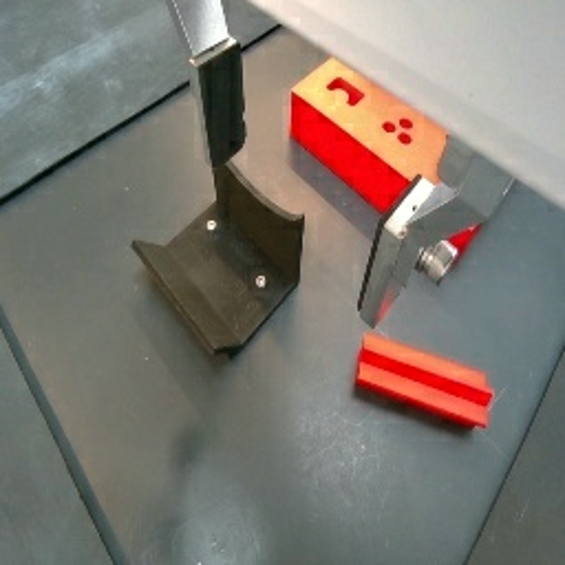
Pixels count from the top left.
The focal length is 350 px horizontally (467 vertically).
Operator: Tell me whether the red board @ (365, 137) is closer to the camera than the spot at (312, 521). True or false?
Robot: false
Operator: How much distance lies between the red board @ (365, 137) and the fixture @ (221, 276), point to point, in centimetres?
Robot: 19 centimetres
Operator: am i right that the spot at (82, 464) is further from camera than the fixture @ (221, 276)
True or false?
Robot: false
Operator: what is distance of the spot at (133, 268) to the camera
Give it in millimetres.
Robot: 351 millimetres
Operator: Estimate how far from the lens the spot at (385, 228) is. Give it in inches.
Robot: 4 inches
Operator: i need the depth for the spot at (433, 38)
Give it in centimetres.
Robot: 6 centimetres
